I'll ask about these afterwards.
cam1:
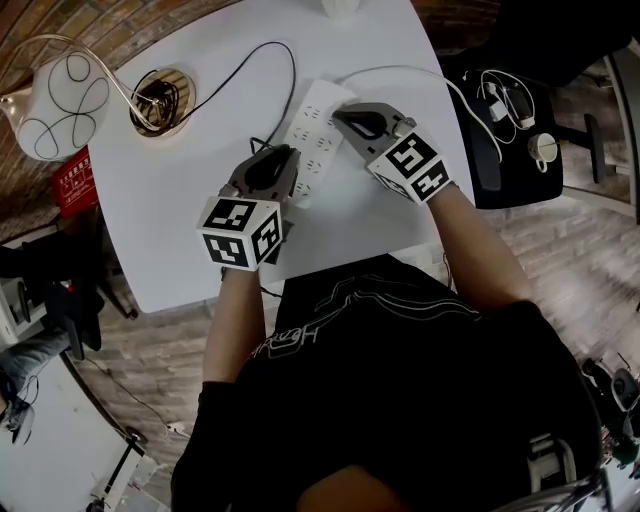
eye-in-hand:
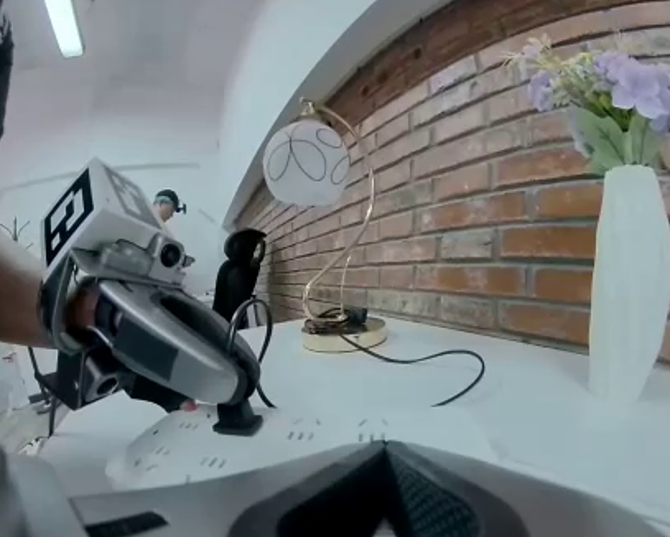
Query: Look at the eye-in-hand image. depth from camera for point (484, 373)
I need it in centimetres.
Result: approx. 23.2 centimetres
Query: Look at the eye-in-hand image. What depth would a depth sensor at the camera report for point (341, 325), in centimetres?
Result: approx. 40.7 centimetres
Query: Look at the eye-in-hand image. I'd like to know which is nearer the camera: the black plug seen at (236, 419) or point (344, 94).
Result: the black plug seen at (236, 419)
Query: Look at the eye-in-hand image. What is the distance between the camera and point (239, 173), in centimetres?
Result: approx. 150.7 centimetres
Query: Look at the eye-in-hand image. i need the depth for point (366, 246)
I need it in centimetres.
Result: approx. 67.7 centimetres
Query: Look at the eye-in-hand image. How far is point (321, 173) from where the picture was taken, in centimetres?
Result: approx. 35.3 centimetres
